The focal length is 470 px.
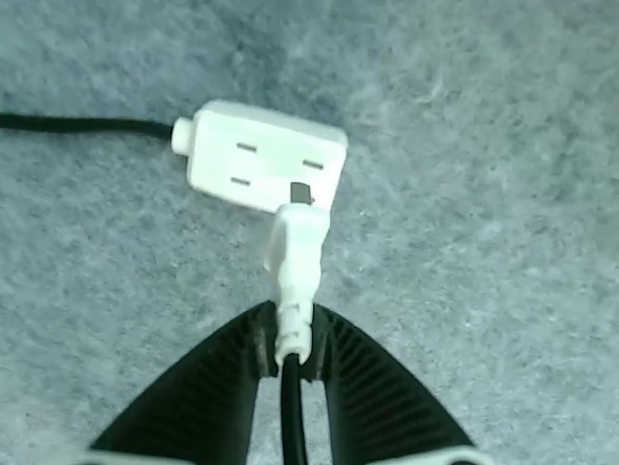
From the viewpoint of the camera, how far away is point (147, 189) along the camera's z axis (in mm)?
178

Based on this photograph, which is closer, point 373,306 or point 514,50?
point 514,50

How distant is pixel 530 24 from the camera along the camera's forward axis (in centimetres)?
14.6

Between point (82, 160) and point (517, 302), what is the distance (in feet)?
0.578

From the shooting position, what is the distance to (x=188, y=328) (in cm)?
20.5

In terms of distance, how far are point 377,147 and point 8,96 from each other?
0.129 m

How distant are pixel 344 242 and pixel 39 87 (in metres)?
0.119

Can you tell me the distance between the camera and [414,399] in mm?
92

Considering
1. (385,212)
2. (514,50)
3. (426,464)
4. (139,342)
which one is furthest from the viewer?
(139,342)

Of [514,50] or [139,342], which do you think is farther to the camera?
[139,342]

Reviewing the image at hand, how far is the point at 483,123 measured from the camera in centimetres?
16.0

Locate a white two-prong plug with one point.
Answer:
(294, 243)

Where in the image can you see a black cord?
(72, 126)

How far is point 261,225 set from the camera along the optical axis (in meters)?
0.181

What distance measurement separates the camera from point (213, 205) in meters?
0.179

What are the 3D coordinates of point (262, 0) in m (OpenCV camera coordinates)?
(-0.015, -0.072, 0.147)

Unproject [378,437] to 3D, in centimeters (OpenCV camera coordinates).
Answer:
(1.2, 3.6, 8.4)

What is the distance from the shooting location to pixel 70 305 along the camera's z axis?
0.669 feet

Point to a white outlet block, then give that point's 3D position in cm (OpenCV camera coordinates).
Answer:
(263,163), at (-1.5, -2.2, 15.3)

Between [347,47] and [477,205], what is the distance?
0.074 metres
